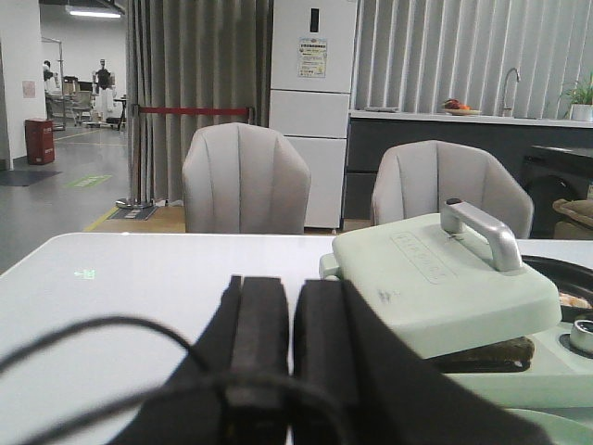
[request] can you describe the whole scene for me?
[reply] a dark gripper reaches over a white table, with a pale green appliance with a silver handle on the right and a dark pan behind it. two light, padded chairs sit on the far side of the table. behind them are grey curtains, white cabinets and a kitchen counter, with a more open workspace off to the left.
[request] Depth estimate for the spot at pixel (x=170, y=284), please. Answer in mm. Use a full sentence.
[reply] The spot at pixel (x=170, y=284) sits 673 mm from the camera.
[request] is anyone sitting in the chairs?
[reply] no, both chairs are empty.
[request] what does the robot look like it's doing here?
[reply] it seems to be working at a table with a pale green cooking appliance, maybe about to open or close it.
